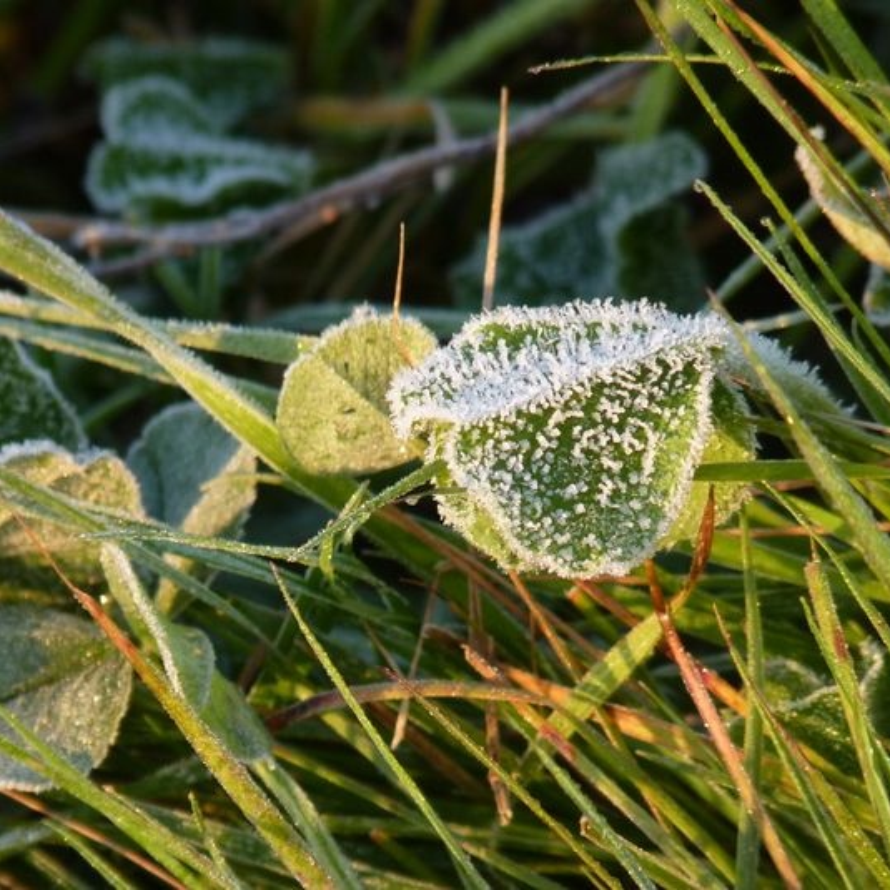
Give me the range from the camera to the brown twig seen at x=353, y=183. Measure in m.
Around 0.199m.
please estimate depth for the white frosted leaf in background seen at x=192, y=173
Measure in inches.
Somewhere near 8.2in.
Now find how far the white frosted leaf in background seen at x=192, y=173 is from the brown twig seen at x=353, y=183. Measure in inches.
It's about 0.7in.
